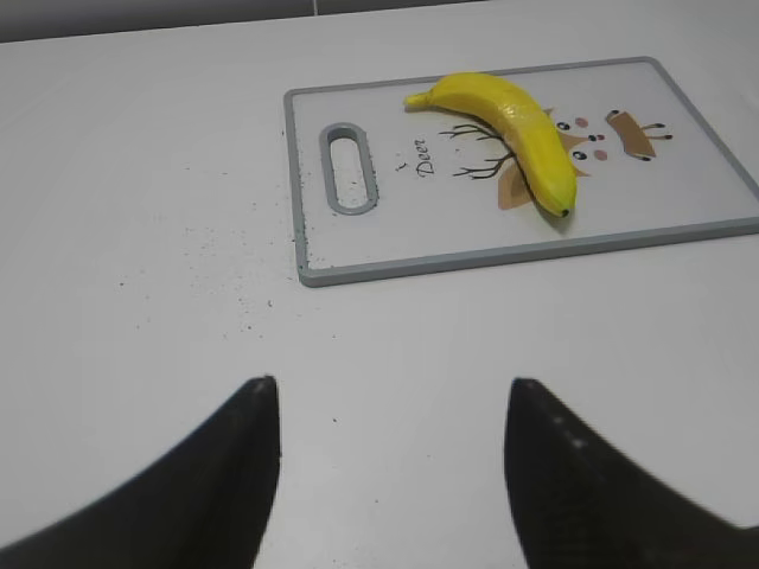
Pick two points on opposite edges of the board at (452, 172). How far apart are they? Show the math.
True size ~ 35.5 cm
Edge pixels: (290, 189), (726, 146)
Size in pixels = sqrt((726 - 290)**2 + (189 - 146)**2) = 438 px
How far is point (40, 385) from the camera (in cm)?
36.9
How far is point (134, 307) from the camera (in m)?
0.404
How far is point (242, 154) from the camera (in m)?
0.502
